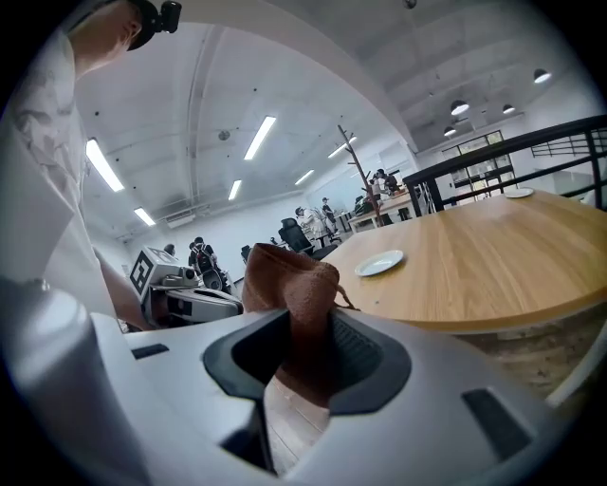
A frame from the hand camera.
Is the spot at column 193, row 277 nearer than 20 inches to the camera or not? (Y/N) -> Y
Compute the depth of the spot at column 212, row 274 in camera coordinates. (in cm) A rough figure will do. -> 244 centimetres, roughly.
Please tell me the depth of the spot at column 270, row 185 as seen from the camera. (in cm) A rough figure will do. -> 602 centimetres.
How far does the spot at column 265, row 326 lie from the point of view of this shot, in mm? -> Maybe 73 millimetres.
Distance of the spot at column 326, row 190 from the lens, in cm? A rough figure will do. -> It's 602 centimetres away.
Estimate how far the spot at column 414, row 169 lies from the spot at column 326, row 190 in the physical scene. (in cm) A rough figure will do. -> Straight line: 357 centimetres.
